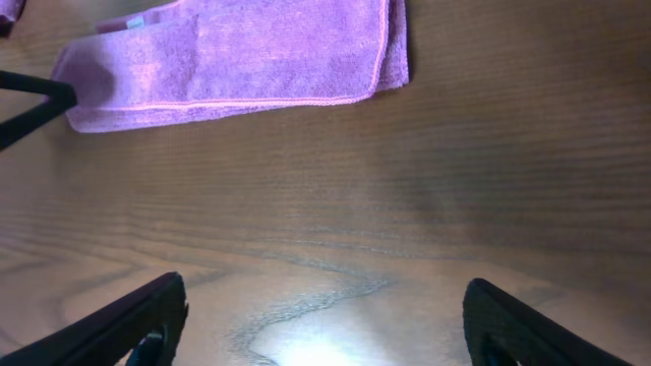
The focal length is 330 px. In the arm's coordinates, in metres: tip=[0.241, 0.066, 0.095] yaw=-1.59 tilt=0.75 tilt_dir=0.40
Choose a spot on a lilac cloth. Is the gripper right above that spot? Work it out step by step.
Lilac cloth: at (227, 57)
Where the gripper would land: (388, 283)
Error right in the picture ≈ -0.113 m
Error up in the picture ≈ 0.164 m
Picture right, in the arm's axes = (cos(yaw), sin(yaw)) = (cos(-1.59), sin(-1.59)) = (-0.019, -1.000)
Picture up, in the arm's axes = (-sin(yaw), cos(yaw)) = (1.000, -0.019)
Move = error right × picture right + error up × picture up = -0.113 × (-0.019, -1.000) + 0.164 × (1.000, -0.019) = (0.166, 0.110) m
Goal = tip + move = (0.241, 0.066) + (0.166, 0.110) = (0.407, 0.176) m
Distance to move = √(0.166² + 0.110²) = 0.199 m
Lined up (within 0.02 m)? 0.199 ≥ 0.02, so no
